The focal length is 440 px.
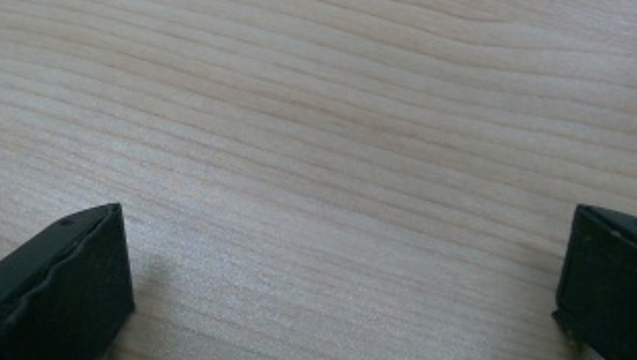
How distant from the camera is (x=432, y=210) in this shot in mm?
103

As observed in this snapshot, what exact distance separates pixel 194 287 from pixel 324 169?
40 millimetres

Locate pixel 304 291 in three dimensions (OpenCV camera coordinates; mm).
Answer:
(-3, 24, 93)

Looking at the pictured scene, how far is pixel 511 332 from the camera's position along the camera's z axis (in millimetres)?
90

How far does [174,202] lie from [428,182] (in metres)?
0.060

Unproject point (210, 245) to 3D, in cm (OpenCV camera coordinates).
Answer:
(-2.4, 1.5, 9.7)

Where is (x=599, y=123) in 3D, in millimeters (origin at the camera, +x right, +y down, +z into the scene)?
(73, -15, 116)

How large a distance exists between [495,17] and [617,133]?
0.048 metres

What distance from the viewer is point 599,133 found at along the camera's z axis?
11.5cm

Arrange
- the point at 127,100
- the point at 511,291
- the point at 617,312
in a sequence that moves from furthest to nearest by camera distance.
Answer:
1. the point at 127,100
2. the point at 511,291
3. the point at 617,312

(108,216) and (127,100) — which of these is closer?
(108,216)

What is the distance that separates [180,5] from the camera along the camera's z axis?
0.134m

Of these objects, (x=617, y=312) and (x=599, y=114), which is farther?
(x=599, y=114)

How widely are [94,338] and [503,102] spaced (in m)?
0.109

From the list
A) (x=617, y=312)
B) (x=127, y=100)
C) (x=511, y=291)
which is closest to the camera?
(x=617, y=312)

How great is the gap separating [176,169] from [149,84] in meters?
0.029

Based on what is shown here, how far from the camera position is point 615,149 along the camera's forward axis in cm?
11.2

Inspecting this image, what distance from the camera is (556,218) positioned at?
4.05 inches

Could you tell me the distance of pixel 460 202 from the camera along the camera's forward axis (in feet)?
0.341

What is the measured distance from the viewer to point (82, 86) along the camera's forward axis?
118mm

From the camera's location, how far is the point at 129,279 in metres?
0.086

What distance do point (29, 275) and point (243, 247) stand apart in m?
0.045

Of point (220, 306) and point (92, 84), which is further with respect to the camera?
point (92, 84)
